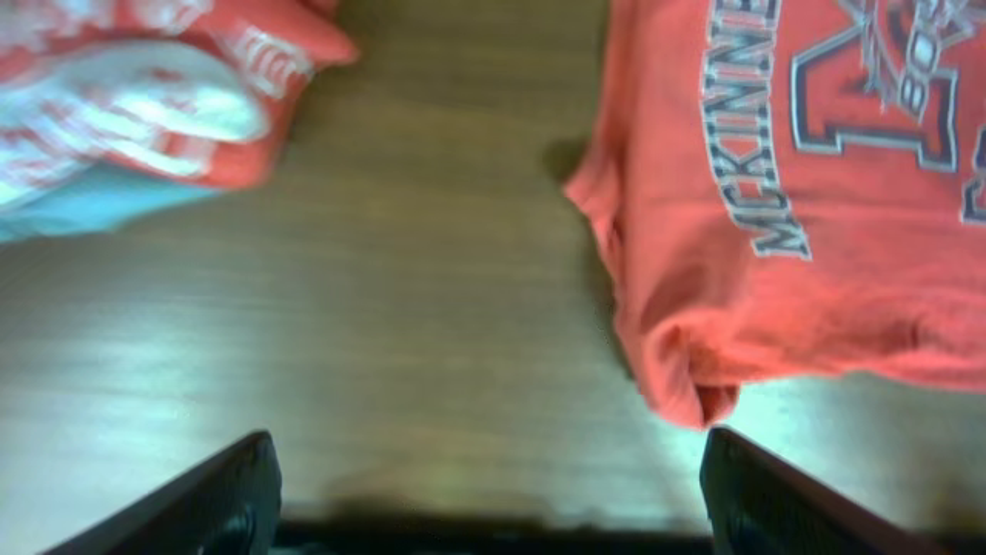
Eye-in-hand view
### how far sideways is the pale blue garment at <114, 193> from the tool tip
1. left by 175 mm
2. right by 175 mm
1

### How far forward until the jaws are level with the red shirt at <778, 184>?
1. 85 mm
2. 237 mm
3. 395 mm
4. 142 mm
2

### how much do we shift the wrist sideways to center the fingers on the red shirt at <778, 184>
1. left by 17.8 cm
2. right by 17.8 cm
2

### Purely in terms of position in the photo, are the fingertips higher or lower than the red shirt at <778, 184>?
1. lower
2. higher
1

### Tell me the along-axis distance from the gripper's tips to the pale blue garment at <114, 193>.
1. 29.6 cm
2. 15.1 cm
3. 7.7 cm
2

